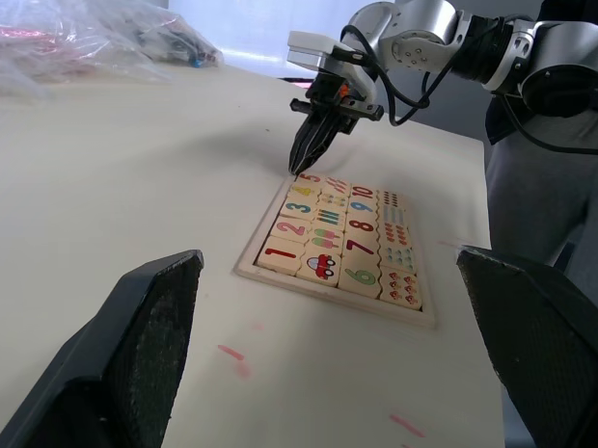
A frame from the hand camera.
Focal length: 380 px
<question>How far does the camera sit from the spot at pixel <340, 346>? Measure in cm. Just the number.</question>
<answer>20.1</answer>
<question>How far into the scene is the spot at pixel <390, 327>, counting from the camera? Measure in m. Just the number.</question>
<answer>0.224</answer>
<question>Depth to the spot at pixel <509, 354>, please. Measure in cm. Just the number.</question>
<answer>7.9</answer>
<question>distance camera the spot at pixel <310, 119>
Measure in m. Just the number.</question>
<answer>0.390</answer>
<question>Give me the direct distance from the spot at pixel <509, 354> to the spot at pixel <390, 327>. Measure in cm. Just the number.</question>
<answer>14.9</answer>
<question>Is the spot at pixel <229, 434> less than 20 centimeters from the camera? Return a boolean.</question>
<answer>True</answer>
